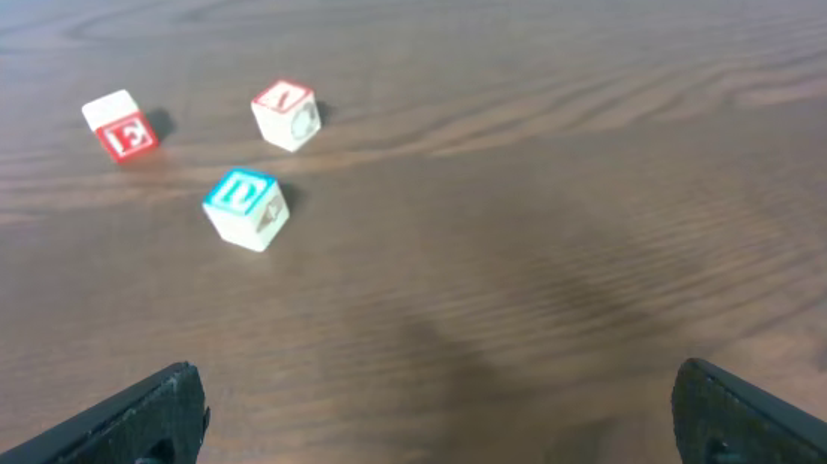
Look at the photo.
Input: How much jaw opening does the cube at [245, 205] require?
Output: about 1.6 inches
